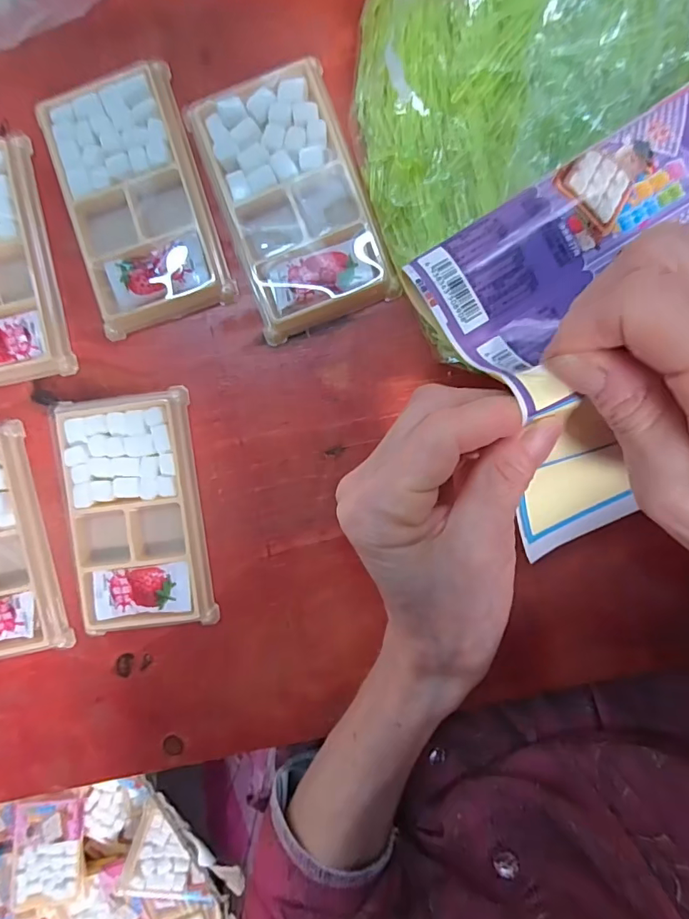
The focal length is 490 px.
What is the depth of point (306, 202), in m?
0.26
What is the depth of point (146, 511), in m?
0.27
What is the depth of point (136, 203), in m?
0.27
